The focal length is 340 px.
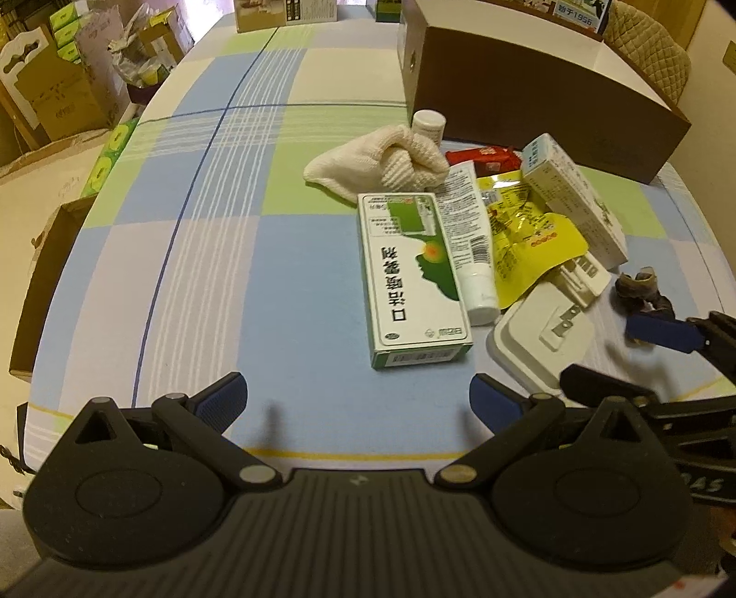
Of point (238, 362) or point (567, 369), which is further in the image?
point (238, 362)

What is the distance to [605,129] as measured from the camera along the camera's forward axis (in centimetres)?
26.7

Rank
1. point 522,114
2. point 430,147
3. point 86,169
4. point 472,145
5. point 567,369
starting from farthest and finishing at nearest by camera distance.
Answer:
point 86,169 > point 472,145 > point 522,114 > point 430,147 > point 567,369

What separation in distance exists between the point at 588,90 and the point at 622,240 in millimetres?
149

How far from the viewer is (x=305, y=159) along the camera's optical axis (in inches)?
11.55

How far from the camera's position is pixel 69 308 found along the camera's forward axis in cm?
21.0

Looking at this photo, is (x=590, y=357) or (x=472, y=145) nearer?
(x=590, y=357)

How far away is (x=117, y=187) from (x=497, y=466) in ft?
1.238

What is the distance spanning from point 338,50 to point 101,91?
35.49 inches

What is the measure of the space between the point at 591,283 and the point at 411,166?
0.515ft

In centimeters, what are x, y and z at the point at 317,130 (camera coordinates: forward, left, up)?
(31.6, 4.2, 16.4)

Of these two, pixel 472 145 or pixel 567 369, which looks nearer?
pixel 567 369

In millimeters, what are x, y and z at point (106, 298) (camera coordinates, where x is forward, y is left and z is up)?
(217, 199, -3)

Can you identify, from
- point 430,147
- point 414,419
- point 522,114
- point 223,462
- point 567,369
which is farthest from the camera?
point 522,114

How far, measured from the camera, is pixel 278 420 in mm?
187

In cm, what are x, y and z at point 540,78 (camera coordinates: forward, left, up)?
(23.6, -16.4, 19.6)

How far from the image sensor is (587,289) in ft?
0.702

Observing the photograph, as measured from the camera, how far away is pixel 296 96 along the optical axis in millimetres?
348

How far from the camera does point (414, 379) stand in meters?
0.202

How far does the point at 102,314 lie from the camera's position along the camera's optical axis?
211 mm

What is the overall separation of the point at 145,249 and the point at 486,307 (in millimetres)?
258

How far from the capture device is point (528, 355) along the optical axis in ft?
0.602

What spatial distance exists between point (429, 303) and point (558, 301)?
9.0 cm
